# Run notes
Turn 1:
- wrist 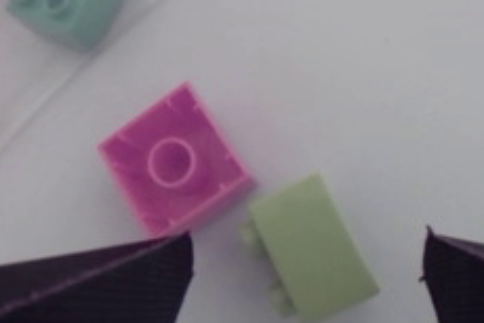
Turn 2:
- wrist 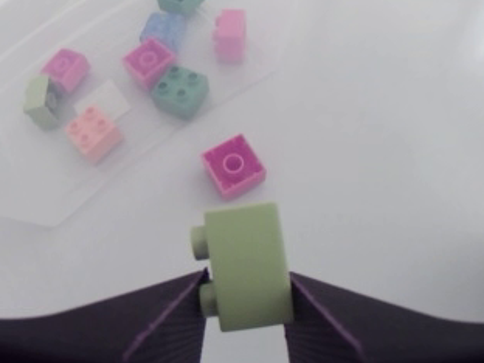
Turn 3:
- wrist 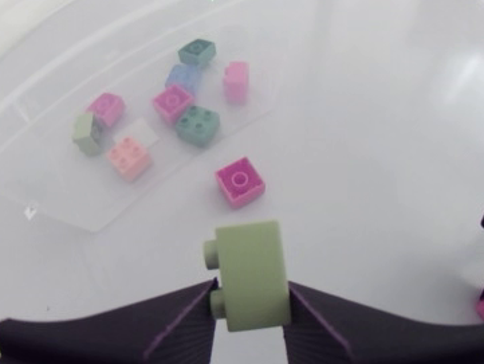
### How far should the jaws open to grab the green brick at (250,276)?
2.0 centimetres

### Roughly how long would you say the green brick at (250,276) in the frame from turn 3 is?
3.3 centimetres

